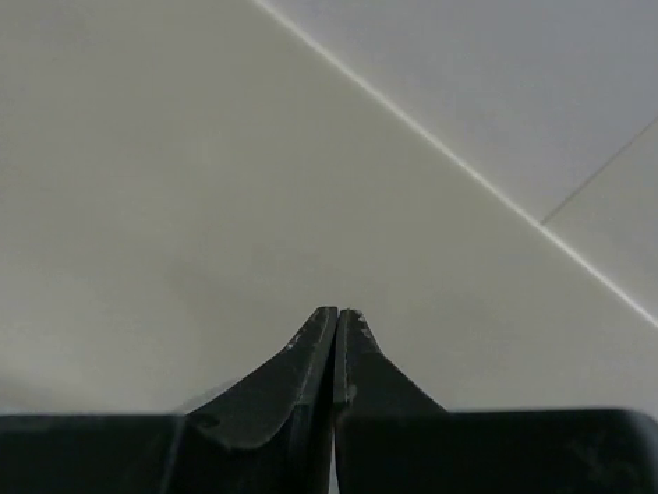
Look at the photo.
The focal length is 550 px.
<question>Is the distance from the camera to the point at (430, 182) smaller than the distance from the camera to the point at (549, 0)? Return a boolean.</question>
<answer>false</answer>
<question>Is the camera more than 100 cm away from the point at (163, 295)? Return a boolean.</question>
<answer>false</answer>
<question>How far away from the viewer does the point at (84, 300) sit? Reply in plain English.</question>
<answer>The point at (84, 300) has a depth from the camera of 56.3 cm.</answer>
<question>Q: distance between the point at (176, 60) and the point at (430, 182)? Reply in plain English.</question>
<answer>The distance of the point at (176, 60) from the point at (430, 182) is about 24.5 cm.</answer>
